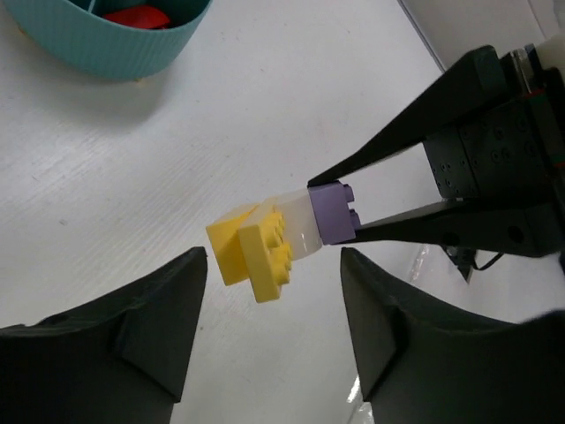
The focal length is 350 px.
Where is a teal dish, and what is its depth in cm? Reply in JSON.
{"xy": [107, 49], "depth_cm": 24.6}
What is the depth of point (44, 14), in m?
0.226
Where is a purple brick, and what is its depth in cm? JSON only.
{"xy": [338, 221], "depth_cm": 19.2}
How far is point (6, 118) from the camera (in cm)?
26.0
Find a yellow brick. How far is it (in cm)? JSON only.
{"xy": [267, 253], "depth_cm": 13.6}
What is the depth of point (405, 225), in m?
0.181
